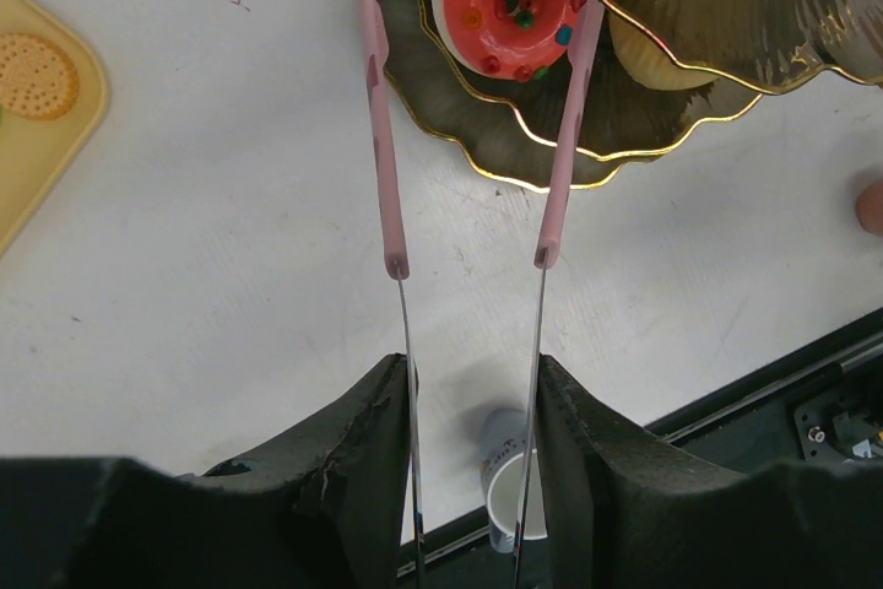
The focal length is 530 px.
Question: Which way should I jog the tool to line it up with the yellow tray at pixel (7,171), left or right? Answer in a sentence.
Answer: Compared with the jaws, the yellow tray is off to the left.

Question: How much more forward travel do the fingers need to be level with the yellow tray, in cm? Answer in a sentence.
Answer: The along-axis distance from the fingertips to the yellow tray works out to 19.1 cm.

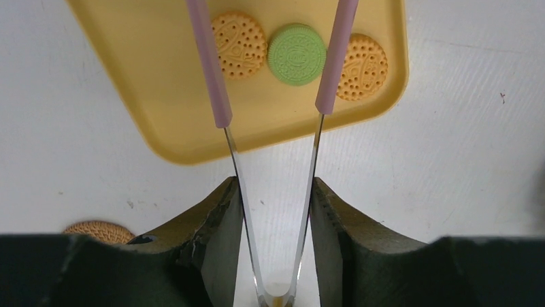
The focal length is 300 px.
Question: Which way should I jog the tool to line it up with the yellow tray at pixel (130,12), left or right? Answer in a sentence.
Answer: Compared with the jaws, the yellow tray is off to the left.

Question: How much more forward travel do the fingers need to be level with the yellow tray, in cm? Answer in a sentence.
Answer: The along-axis distance from the fingertips to the yellow tray works out to 13.1 cm.

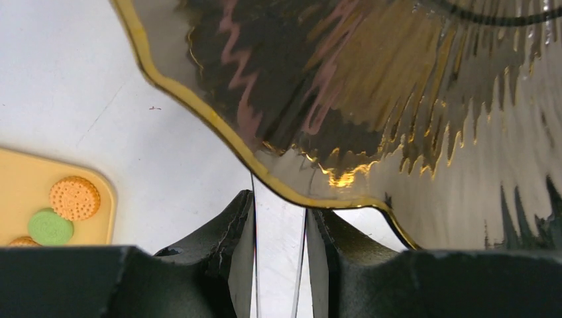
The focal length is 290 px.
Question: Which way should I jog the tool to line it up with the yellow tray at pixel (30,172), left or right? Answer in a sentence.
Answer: Compared with the jaws, the yellow tray is off to the left.

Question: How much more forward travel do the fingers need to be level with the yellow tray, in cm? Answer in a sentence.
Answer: The along-axis distance from the fingertips to the yellow tray works out to 10.0 cm.

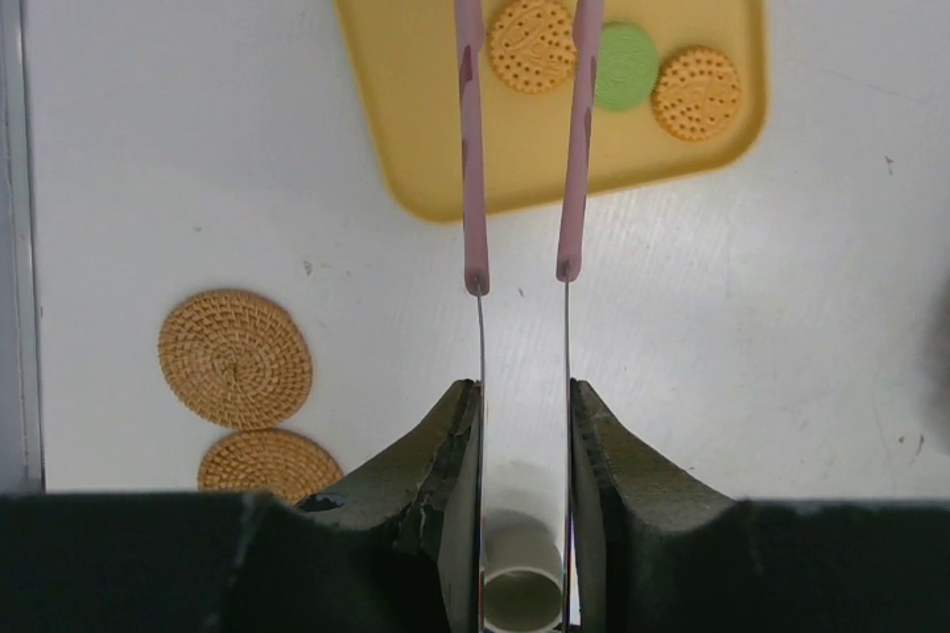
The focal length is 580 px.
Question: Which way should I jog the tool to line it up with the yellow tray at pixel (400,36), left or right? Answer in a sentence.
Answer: Compared with the jaws, the yellow tray is off to the left.

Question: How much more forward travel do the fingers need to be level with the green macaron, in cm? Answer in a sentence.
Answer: The along-axis distance from the fingertips to the green macaron works out to 22.9 cm.

